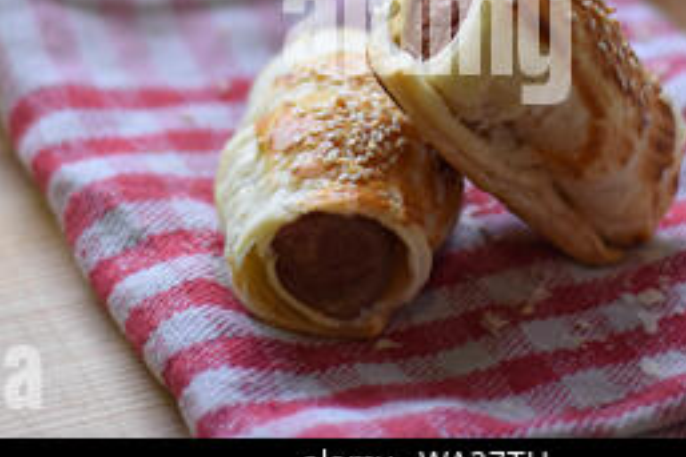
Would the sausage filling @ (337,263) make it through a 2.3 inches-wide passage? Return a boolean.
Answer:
True
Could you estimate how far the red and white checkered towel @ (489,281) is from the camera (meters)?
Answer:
Its depth is about 0.667 meters.
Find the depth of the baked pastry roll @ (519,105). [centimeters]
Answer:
Its depth is about 63.5 centimeters.
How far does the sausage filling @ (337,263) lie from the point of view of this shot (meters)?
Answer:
The camera is 0.642 meters from the sausage filling @ (337,263).
